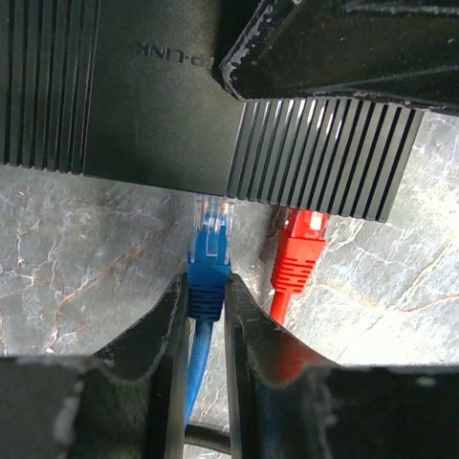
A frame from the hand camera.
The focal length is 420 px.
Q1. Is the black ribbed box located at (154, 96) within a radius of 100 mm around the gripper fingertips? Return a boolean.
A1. True

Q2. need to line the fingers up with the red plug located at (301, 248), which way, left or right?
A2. Right

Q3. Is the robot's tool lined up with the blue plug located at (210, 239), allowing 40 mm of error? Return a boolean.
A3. True

